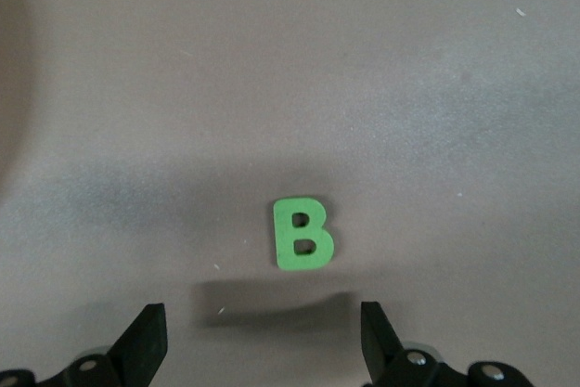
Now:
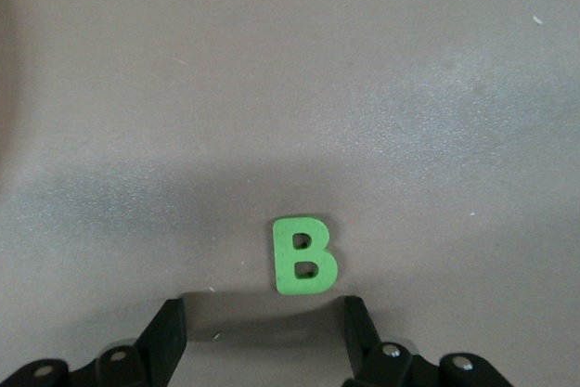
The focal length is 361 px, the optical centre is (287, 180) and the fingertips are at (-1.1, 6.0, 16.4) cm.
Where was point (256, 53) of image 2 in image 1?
[257, 44]
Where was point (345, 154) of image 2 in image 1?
[341, 139]
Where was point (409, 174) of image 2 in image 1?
[401, 157]
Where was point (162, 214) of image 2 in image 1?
[170, 197]
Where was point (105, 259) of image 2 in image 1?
[116, 239]
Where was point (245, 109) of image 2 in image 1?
[247, 97]
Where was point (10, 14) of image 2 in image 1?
[25, 8]
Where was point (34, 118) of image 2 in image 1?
[49, 107]
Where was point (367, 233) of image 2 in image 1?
[361, 213]
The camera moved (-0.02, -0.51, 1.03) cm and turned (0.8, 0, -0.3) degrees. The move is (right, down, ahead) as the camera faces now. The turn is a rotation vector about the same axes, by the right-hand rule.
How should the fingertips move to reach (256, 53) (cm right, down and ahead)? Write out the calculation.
In image 1: (257, 44)
Lens distortion: small
Without the rotation = (257, 44) rotated by (-0.8, 0, 0.3) degrees = (258, 50)
Parallax in y = 50 - 53 = -3 px, too small to triangulate
Depth by eye: about 14.8 cm
Right of the camera = (x - centre x) * depth / focal length = (256 - 287) * 14.8 / 361 = -1.3 cm
Down from the camera = (y - centre y) * depth / focal length = (53 - 180) * 14.8 / 361 = -5.2 cm
Offset = (right, down, depth) - fingertips = (-1.3, -5.2, 14.8) - (-1.1, 6.0, 16.4) = (-0.2, -11.2, -1.6) cm
If I closed now, would that point be between the fingertips? no
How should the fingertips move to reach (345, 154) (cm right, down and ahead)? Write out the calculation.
In image 1: (341, 139)
Lens distortion: small
Without the rotation = (341, 139) rotated by (-0.8, 0, 0.3) degrees = (341, 144)
Parallax in y = 144 - 154 = -10 px
Pixels from centre = 144 - 180 = -36 px
Depth = (focal length * move down - pixels from centre * move ahead) / parallax = (361 * (-0.51) - (-36) * 1.03) / (-10) = (-184.11 - (-37.08)) / (-10) = -147.03 / (-10) = 14.7 cm
Right of the camera = (x - centre x) * depth / focal length = (345 - 287) * 14.7 / 361 = 2.4 cm
Down from the camera = (y - centre y) * depth / focal length = (154 - 180) * 14.7 / 361 = -1.1 cm
Offset = (right, down, depth) - fingertips = (2.4, -1.1, 14.7) - (-1.1, 6.0, 16.4) = (3.5, -7.1, -1.7) cm
If I closed now, would that point be between the fingertips? no
